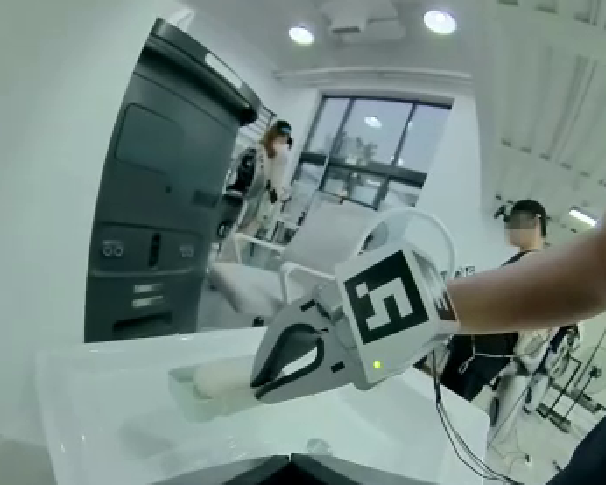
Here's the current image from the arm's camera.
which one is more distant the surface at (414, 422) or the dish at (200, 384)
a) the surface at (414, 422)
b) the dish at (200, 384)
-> a)
